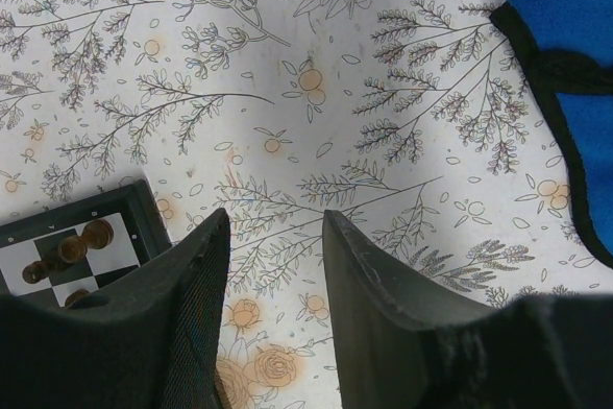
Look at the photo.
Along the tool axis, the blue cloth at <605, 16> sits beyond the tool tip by 87 mm.
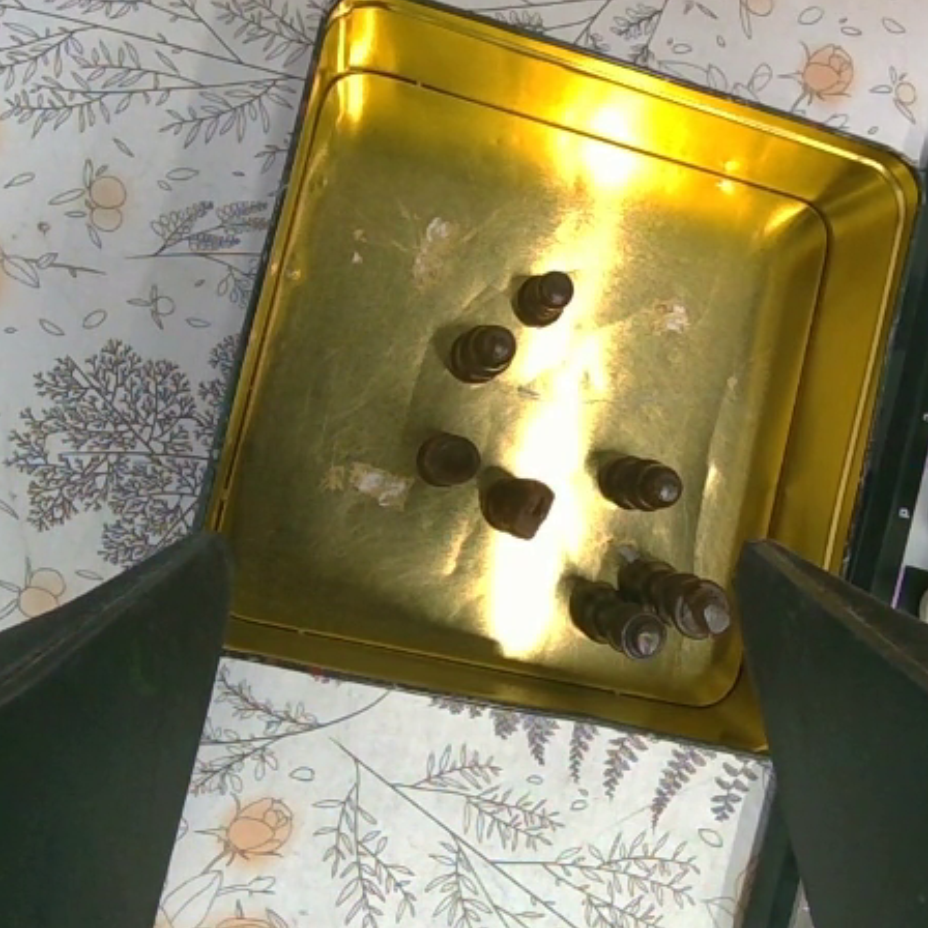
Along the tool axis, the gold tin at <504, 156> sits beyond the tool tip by 162 mm.
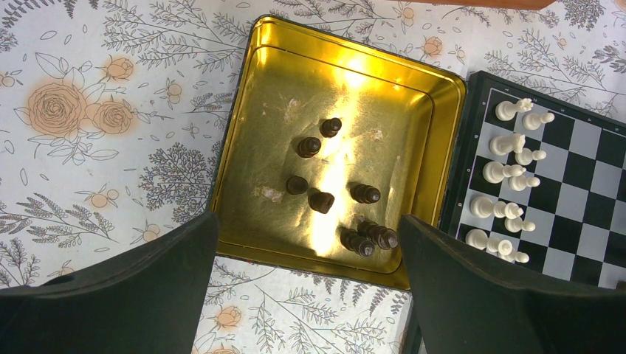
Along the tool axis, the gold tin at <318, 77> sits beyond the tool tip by 161 mm.
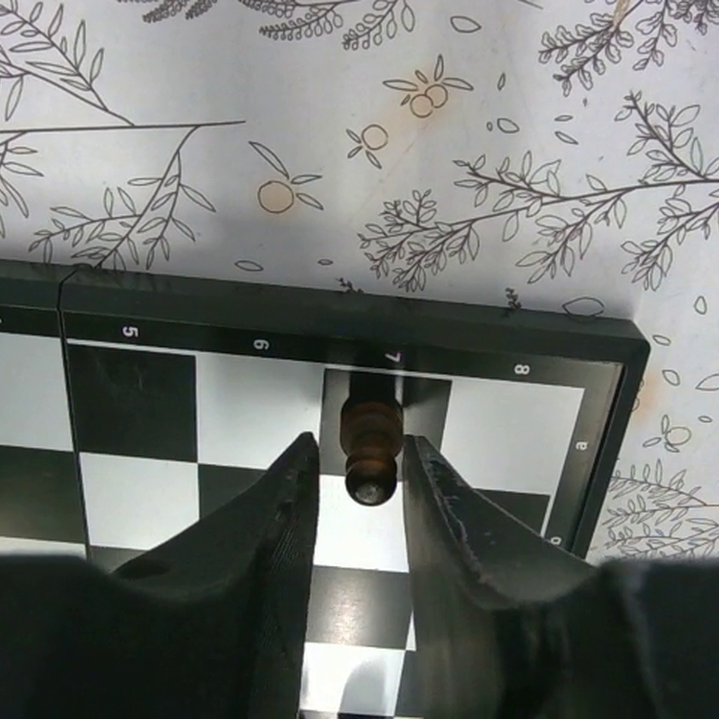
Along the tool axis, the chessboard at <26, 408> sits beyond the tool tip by 15 mm.
